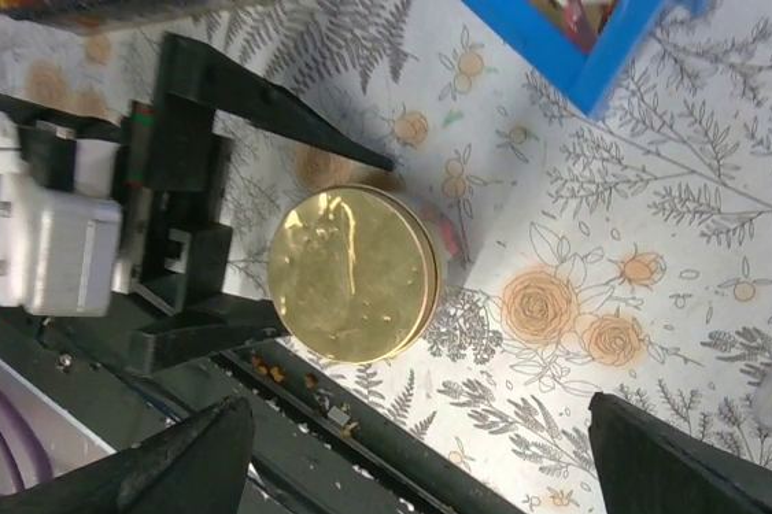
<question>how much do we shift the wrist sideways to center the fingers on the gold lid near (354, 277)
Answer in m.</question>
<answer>Approximately 0.030 meters to the left.</answer>
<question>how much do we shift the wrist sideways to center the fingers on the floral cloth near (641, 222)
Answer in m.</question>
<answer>Approximately 0.107 meters to the right.</answer>
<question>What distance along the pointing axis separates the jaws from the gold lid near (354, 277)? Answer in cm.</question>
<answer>Close to 11.3 centimeters.</answer>
